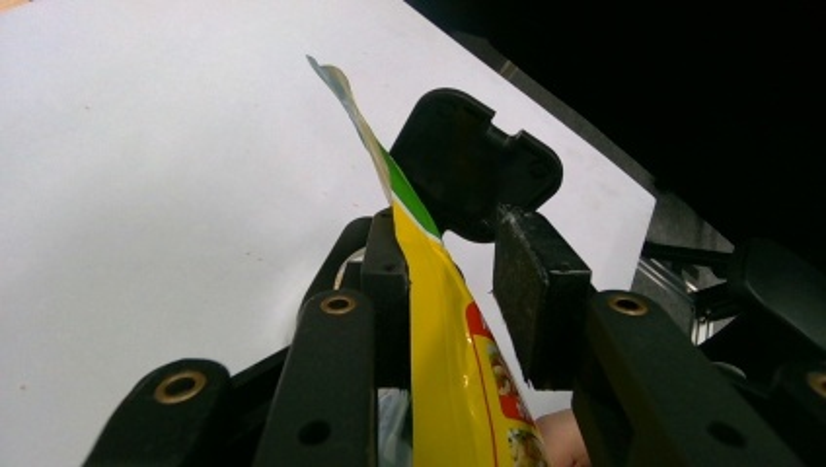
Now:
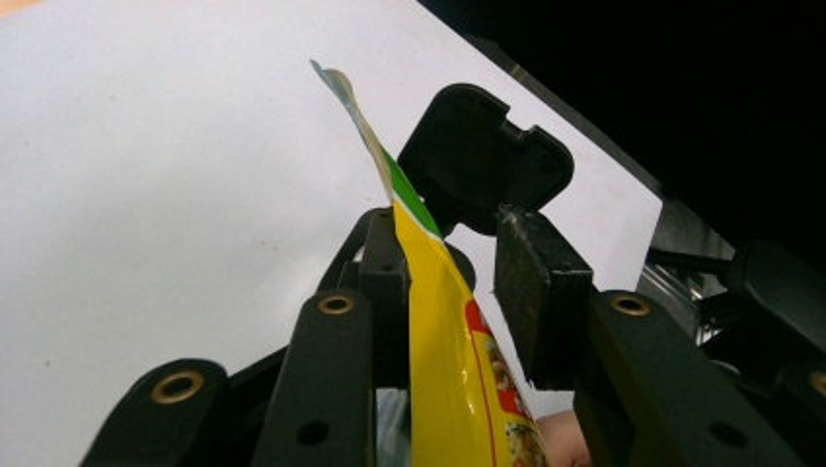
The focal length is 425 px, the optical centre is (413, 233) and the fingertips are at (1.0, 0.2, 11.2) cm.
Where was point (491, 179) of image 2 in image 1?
[479, 185]
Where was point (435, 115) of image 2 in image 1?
[418, 121]
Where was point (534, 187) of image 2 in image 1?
[525, 191]
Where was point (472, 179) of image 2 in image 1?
[459, 186]
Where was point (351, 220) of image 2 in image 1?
[338, 228]
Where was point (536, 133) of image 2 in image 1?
[523, 138]
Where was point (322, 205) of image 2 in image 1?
[308, 213]
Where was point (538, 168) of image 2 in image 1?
[526, 173]
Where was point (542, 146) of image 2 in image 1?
[530, 152]
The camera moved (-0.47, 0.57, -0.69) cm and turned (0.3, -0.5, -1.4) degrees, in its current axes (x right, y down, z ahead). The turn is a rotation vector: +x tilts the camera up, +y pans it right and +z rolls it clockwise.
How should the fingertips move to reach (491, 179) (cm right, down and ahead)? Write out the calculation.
Match in image 1: (479, 185)
Lens distortion: small
Corrected for the turn = (479, 185) rotated by (-0.3, 0.5, 1.4) degrees = (484, 189)
Disparity in y = 189 - 179 = 10 px
Pixels from centre = 189 - 233 = -44 px
Depth = (focal length * move down - pixels from centre * move ahead) / disparity = (425 * 0.57 - (-44) * (-0.69)) / 10 = (242.25 - 30.36) / 10 = 211.89 / 10 = 21.2 cm
Right of the camera = (x - centre x) * depth / focal length = (491 - 413) * 21.2 / 425 = 3.9 cm
Down from the camera = (y - centre y) * depth / focal length = (179 - 233) * 21.2 / 425 = -2.7 cm
From the fingertips = (right, down, depth) - fingertips = (3.9, -2.7, 21.2) - (1.0, 0.2, 11.2) = (2.9, -2.9, 10.0) cm
Would closing now pinch that exact spot? no
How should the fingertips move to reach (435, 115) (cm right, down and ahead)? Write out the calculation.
Match in image 1: (418, 121)
Lens distortion: small, but the point shifts too little to triangulate reliably
Depth ~ 19.4 cm
Right of the camera = (x - centre x) * depth / focal length = (435 - 413) * 19.4 / 425 = 1.0 cm
Down from the camera = (y - centre y) * depth / focal length = (115 - 233) * 19.4 / 425 = -5.4 cm
From the fingertips = (right, down, depth) - fingertips = (1.0, -5.4, 19.4) - (1.0, 0.2, 11.2) = (0.0, -5.6, 8.2) cm
Would closing now pinch that exact spot? no
